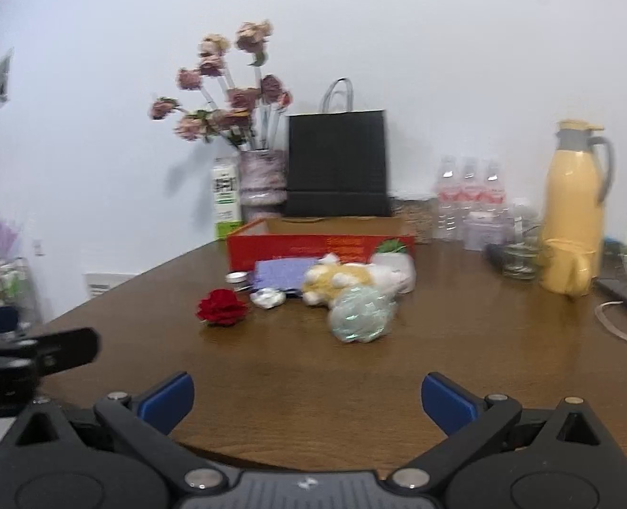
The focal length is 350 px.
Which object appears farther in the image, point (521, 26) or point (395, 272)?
point (521, 26)

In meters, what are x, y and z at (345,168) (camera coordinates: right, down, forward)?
(0.076, -0.211, 0.843)

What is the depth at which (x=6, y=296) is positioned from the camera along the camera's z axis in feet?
4.053

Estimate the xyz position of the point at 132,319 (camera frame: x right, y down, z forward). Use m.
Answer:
(-0.259, 0.088, 0.452)

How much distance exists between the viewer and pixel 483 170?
0.834 m

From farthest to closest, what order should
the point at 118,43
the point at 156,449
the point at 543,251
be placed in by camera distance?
the point at 118,43, the point at 543,251, the point at 156,449

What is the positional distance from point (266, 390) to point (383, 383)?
0.343 ft

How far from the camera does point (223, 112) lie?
894mm

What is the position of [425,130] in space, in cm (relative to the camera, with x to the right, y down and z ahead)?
(29.4, -33.3, 86.5)

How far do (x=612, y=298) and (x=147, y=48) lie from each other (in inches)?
58.17

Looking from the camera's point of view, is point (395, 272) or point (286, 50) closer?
point (395, 272)

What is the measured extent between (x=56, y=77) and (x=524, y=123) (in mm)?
1804

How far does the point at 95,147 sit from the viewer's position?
3.789ft

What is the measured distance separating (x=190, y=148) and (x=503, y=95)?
3.096 feet

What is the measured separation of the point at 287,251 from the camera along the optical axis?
1.988 ft

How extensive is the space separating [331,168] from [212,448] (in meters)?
0.734

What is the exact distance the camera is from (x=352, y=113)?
0.809 m

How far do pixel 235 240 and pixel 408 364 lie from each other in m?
0.400

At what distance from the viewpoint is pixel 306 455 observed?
0.214 metres

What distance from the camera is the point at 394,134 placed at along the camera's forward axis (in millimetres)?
890

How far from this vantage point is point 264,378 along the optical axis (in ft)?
1.018

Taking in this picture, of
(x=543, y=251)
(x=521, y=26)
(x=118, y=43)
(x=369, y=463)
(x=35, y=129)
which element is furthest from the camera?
(x=35, y=129)

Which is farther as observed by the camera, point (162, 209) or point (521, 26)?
point (162, 209)
